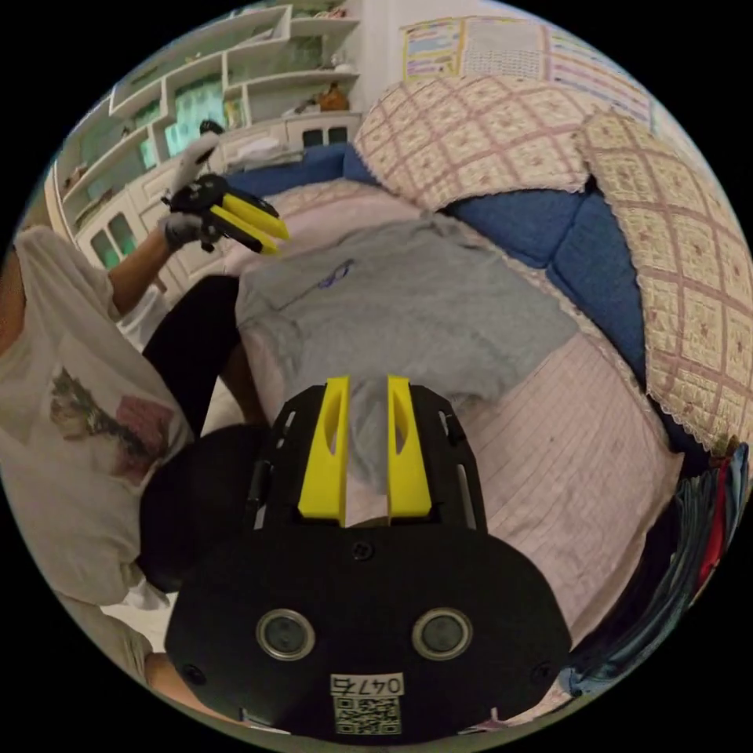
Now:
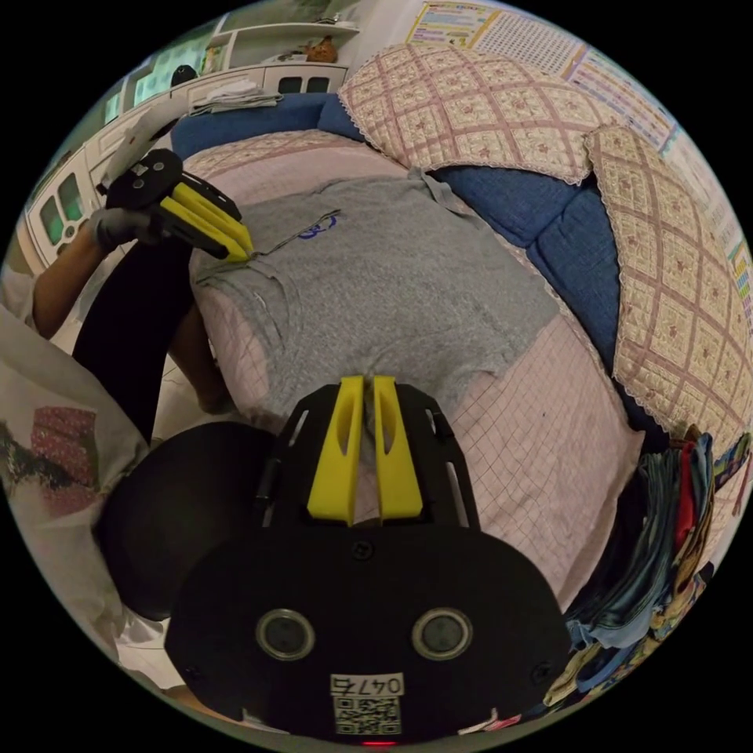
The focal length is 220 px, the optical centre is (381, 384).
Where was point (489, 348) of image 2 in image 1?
[481, 373]
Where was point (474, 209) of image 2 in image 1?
[488, 238]
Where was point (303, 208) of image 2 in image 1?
[323, 260]
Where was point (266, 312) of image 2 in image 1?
[286, 348]
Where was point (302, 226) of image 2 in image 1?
[321, 276]
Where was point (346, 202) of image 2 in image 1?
[360, 251]
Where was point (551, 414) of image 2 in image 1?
[561, 439]
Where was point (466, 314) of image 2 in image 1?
[461, 342]
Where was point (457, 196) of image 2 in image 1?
[471, 228]
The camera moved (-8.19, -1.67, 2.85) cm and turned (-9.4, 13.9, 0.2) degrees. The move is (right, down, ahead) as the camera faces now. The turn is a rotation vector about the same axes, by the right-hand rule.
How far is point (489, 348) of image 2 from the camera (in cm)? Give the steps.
Match in image 1: (481, 373)
Lens distortion: too large to triangulate
Depth by eye ≈ 29.5 cm
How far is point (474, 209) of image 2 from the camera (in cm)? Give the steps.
Match in image 1: (488, 238)
Lens distortion: too large to triangulate
Depth by eye ≈ 48.2 cm
